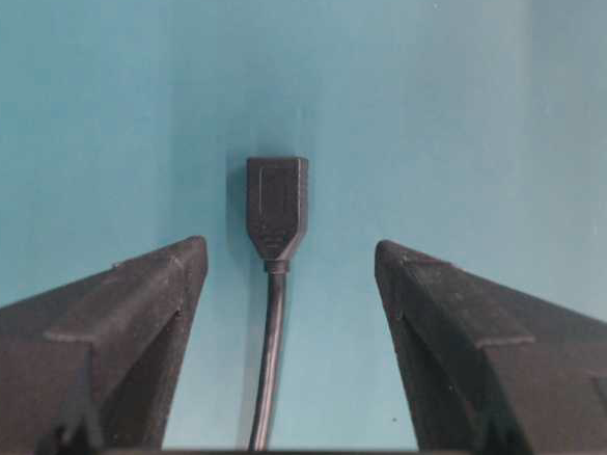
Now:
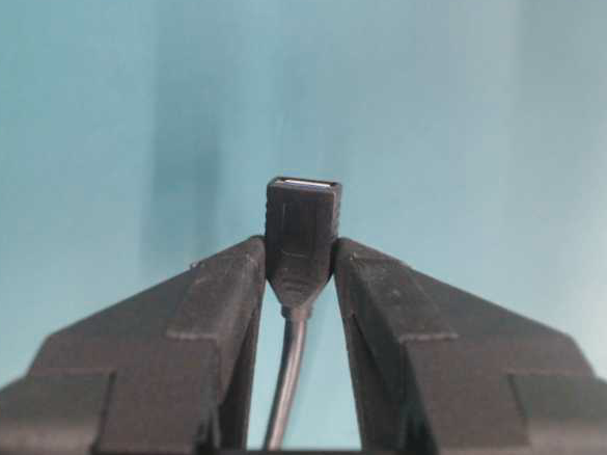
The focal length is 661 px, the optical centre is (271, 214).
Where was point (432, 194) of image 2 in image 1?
[464, 172]
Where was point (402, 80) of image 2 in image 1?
[423, 59]
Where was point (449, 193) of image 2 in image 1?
[482, 170]
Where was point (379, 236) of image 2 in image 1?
[413, 219]
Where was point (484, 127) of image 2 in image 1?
[512, 100]
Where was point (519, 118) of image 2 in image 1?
[548, 89]
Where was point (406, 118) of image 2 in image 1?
[431, 97]
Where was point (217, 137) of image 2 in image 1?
[242, 130]
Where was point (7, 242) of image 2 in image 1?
[44, 248]
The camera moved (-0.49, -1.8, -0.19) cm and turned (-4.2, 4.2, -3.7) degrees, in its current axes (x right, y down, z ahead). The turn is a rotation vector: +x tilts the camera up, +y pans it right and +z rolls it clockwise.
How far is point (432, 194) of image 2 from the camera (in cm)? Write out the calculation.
Match in image 1: (464, 172)
Lens distortion: small
With the camera's turn undone = (464, 172) rotated by (4.2, -4.2, 3.7) degrees = (417, 135)
Shift in y = 135 - 194 = -59 px
Pixels from centre = 135 - 214 = -79 px
Depth = (focal length * move down - pixels from centre * move ahead) / shift = (661 * (-1.8) - (-79) * (-0.19)) / (-59) = (-1189.8 - 15.01) / (-59) = -1204.81 / (-59) = 20.4 cm
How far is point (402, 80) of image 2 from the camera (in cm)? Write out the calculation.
Match in image 1: (423, 59)
Lens distortion: small
With the camera's turn undone = (423, 59) rotated by (4.2, -4.2, 3.7) degrees = (386, 18)
Shift in y = 18 - 80 = -62 px
Pixels from centre = 18 - 214 = -196 px
Depth = (focal length * move down - pixels from centre * move ahead) / shift = (661 * (-1.8) - (-196) * (-0.19)) / (-62) = (-1189.8 - 37.24) / (-62) = -1227.04 / (-62) = 19.8 cm
